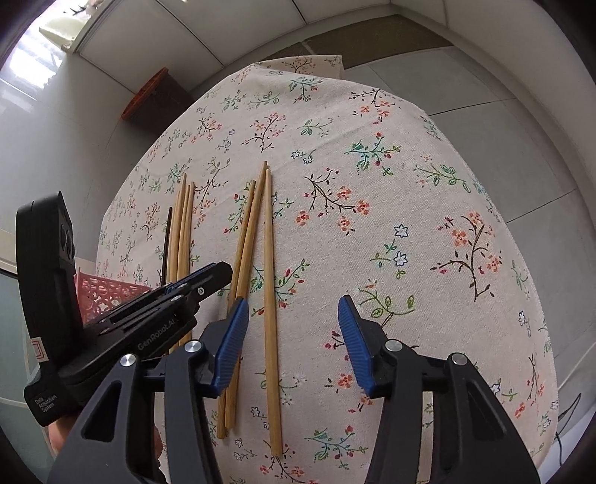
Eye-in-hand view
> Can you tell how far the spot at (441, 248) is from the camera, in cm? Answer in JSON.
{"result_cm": 12}
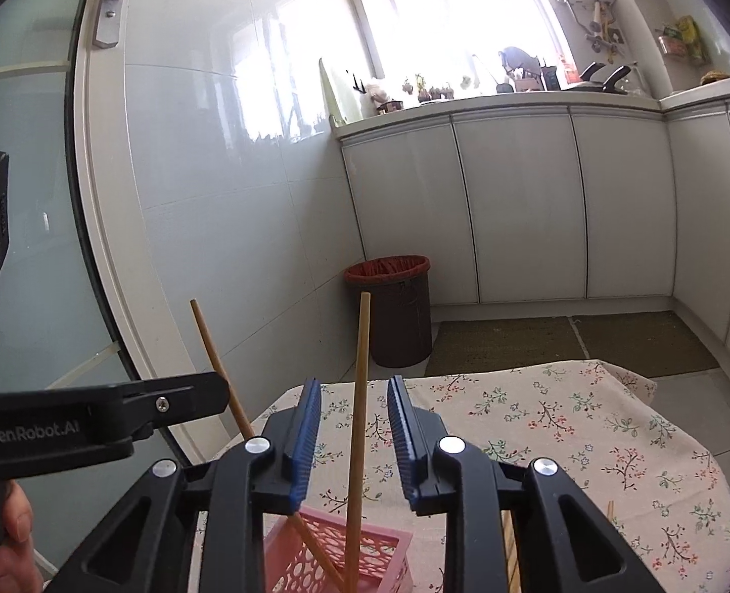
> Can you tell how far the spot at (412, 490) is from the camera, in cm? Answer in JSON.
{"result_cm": 6}
